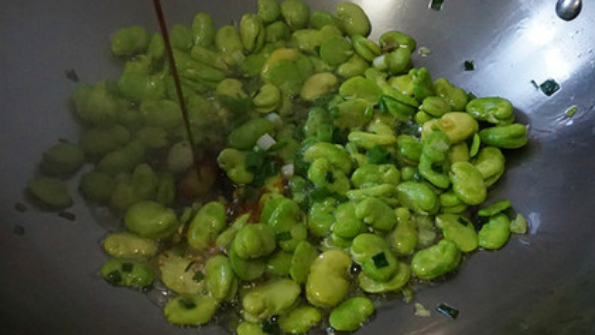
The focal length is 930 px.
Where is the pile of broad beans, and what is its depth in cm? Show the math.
Position in the image: (283, 171)
Endpoints: (41, 163), (499, 175)
Size in the image = √((499 − 41)² + (175 − 163)²) = 458 px
True size ≈ 18.3 cm
Distance from the camera = focal length × true size / size in the image = 930 × 18.3 / 458 = 37.2 cm
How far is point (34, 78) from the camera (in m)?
0.380
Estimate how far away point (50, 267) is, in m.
0.340
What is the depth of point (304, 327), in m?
0.331
